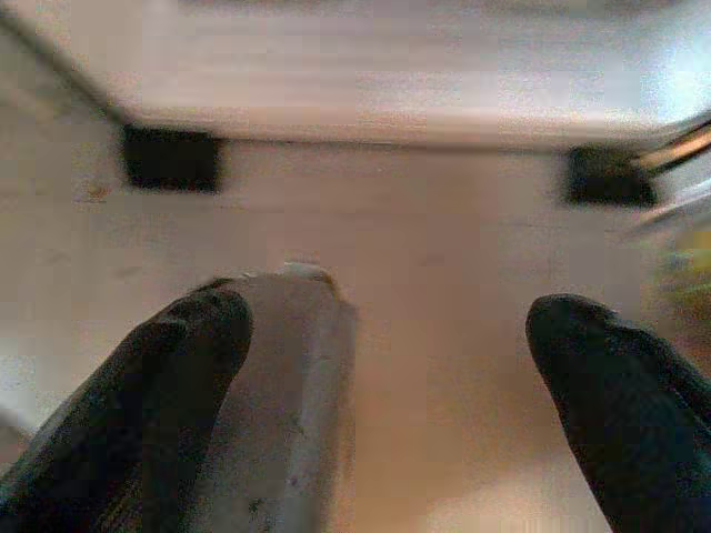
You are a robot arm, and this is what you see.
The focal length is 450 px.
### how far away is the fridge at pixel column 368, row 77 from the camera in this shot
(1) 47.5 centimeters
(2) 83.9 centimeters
1

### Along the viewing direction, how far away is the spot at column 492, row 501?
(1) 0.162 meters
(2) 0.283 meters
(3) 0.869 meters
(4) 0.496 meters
4

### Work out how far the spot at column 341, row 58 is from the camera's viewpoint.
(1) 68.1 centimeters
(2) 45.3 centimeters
2

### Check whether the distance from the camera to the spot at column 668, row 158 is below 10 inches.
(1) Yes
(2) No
2

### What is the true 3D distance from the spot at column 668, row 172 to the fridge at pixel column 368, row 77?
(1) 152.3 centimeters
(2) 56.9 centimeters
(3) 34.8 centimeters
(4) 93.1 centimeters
3

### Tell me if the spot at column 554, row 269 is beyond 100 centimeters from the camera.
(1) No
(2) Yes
1

